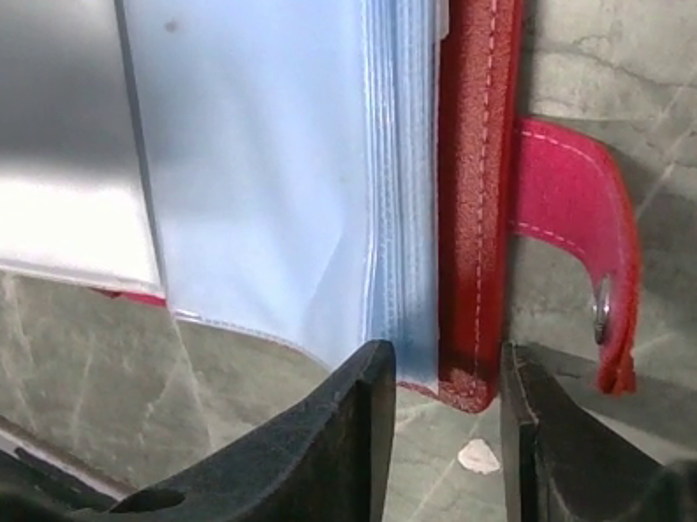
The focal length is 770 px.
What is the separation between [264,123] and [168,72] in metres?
0.024

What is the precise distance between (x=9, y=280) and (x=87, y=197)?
7.5 centimetres

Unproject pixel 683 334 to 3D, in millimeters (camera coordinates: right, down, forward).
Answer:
(58, 13, 126)

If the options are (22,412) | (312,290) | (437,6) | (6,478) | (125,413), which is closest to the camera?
(437,6)

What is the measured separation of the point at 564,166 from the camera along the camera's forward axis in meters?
0.122

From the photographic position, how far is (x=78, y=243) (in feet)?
0.637

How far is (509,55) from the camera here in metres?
0.119

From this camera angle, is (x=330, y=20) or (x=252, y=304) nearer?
(x=330, y=20)

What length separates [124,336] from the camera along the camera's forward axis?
22.5cm

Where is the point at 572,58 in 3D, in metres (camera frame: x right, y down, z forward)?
(0.036, -0.032, 0.118)

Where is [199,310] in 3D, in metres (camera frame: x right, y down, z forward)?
(-0.034, 0.012, 0.187)

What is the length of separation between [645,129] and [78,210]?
13.1 centimetres

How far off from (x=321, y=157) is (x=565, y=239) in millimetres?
48

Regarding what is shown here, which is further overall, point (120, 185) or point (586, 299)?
point (120, 185)

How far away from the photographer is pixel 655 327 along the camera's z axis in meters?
0.128

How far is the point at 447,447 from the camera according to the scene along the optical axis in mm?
170

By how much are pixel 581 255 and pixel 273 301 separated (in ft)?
0.238

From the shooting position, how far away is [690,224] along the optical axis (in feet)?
0.383

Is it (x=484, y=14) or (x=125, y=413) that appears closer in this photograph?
(x=484, y=14)

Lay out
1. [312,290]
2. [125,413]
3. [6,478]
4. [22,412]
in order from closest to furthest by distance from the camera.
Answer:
[312,290], [125,413], [22,412], [6,478]

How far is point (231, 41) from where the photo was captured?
146mm

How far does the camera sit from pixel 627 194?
0.363 feet

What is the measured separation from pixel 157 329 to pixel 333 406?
4.58 inches
